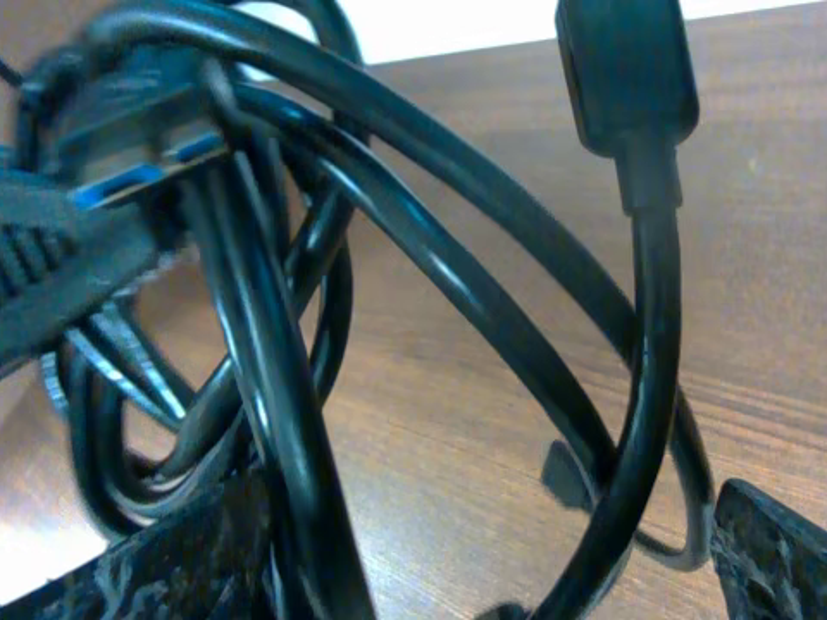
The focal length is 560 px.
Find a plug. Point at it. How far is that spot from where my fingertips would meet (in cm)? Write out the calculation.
Where the fingertips would meet: at (494, 513), depth: about 9.5 cm
Plug: at (621, 35), depth: about 9.3 cm
Forward = object depth - fingertip depth = 9.3 - 9.5 = -0.2 cm
Right of the fingertips: about 2.1 cm
Down from the fingertips: about -8.0 cm
Distance = sqrt(forward^2 + right^2 + down^2) = sqrt((-0.2)^2 + 2.1^2 + (-8.0)^2) = 8.3 cm
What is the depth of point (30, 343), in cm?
11.9
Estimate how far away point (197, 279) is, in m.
0.749
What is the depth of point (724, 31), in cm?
54.0
